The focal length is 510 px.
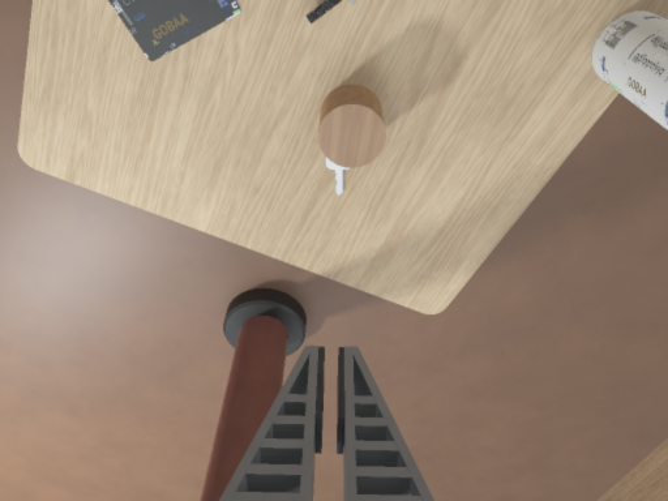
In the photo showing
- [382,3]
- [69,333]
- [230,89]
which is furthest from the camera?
[69,333]

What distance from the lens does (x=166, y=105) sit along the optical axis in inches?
16.93

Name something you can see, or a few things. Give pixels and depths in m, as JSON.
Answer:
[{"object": "card", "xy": [171, 21], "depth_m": 0.391}, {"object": "cylinder", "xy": [351, 127], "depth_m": 0.390}]

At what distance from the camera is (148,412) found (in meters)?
0.681

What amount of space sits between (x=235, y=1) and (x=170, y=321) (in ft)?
1.151

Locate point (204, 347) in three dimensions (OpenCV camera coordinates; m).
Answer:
(-0.153, 0.115, 0.606)

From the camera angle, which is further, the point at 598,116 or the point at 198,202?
the point at 198,202

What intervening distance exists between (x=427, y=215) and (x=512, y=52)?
0.159 meters

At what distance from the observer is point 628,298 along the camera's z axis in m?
0.549

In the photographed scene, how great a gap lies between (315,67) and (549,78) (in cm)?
18.9

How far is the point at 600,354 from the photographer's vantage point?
0.600m

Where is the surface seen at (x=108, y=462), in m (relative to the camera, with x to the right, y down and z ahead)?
(-0.330, 0.311, 0.751)

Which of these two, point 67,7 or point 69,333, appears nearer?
point 67,7

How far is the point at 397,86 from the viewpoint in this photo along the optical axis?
0.418 metres

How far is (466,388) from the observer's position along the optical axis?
0.640 m

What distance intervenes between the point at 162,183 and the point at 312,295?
7.59 inches

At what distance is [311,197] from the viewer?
0.480 meters

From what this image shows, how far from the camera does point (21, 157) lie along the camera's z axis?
0.461 m
